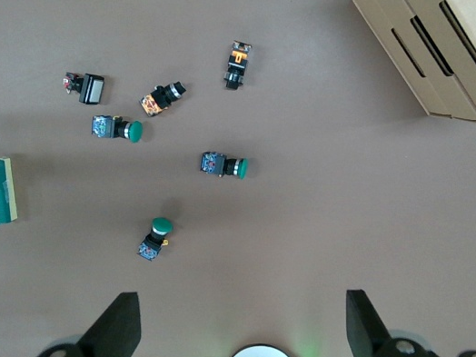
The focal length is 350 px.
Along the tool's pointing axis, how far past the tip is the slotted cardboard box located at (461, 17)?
Counting only the direction the gripper points, the slotted cardboard box located at (461, 17) is ahead of the jaw tips by 0.209 m.
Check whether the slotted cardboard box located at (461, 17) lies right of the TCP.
yep
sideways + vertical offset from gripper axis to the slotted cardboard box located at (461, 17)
In the gripper's own frame, pointing the fingers straight at the slotted cardboard box located at (461, 17) calls for a shift of 0.209 m right and 0.189 m up.
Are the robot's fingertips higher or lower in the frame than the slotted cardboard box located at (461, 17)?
In the frame, the robot's fingertips appear lower than the slotted cardboard box located at (461, 17).
